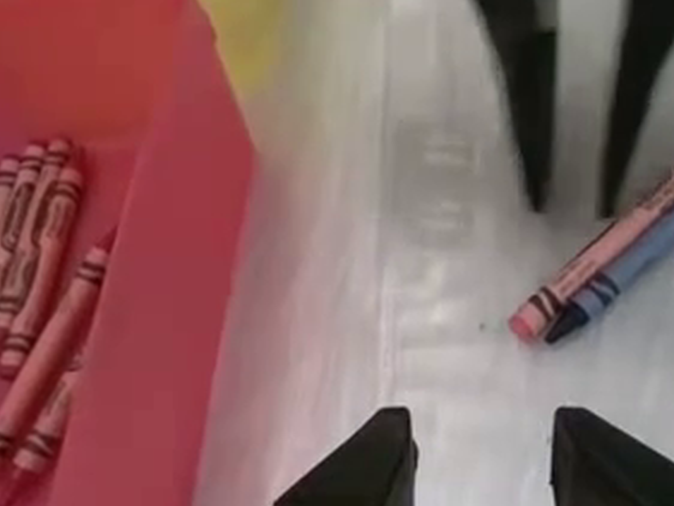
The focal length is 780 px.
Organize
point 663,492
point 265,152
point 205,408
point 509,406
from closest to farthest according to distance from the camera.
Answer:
1. point 663,492
2. point 509,406
3. point 205,408
4. point 265,152

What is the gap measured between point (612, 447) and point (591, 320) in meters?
0.130

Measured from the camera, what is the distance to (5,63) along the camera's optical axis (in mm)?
279

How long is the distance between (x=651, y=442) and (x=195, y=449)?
0.127 metres

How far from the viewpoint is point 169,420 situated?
0.687ft

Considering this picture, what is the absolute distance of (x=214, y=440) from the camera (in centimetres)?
23.0

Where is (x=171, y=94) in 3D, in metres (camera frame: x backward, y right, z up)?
(-0.212, -0.043, 0.041)

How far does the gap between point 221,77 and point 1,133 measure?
0.102 metres

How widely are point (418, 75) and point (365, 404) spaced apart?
0.413 ft

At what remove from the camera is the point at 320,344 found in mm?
237

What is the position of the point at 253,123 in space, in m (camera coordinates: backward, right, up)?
(-0.296, -0.030, 0.047)

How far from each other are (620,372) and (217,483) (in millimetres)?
118

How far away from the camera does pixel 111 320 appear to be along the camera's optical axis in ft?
0.596

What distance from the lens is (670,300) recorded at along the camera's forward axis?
0.211 meters

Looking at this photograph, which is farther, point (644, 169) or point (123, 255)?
point (644, 169)

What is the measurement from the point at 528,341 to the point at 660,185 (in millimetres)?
61

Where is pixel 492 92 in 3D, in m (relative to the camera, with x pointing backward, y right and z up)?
(-0.271, 0.055, 0.055)

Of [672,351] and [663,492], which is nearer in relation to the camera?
[663,492]

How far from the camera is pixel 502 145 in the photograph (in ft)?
0.844

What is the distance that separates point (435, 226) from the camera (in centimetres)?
24.8

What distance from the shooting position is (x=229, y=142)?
0.839 feet

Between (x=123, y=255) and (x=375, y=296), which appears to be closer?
(x=123, y=255)

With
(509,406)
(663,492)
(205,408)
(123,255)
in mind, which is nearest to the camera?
(663,492)
